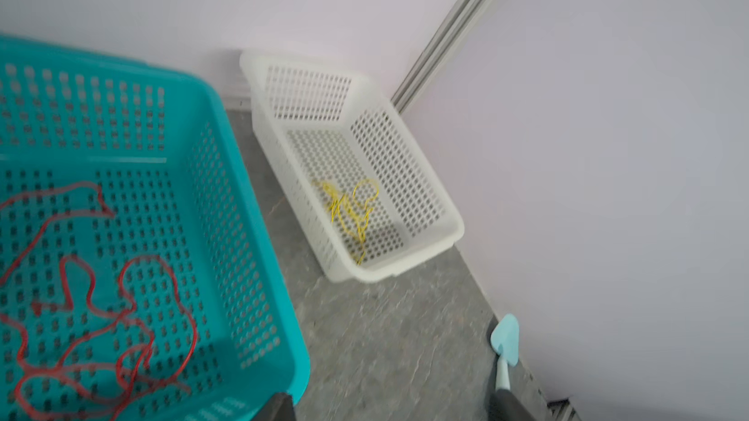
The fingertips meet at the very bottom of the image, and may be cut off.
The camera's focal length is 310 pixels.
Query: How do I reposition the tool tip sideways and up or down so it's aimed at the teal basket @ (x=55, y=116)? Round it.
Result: Left 32 centimeters, up 5 centimeters
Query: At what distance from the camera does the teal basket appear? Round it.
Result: Around 30 centimeters
